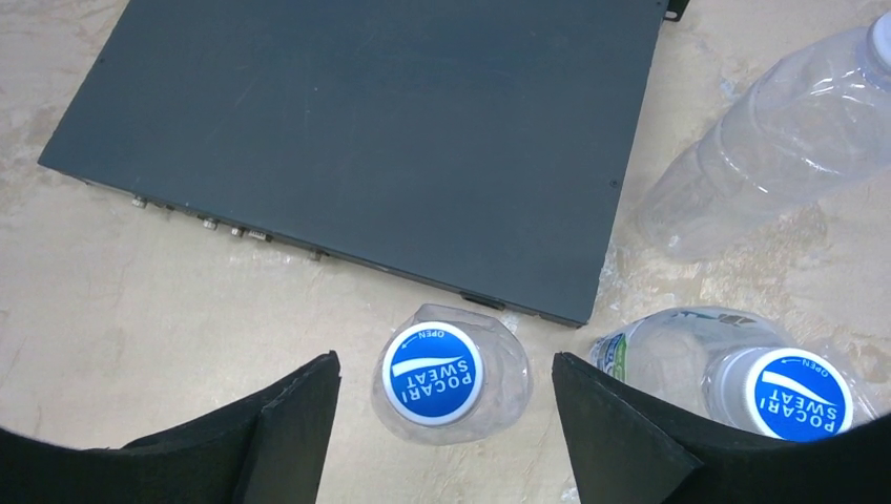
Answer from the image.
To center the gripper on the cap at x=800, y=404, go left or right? Right
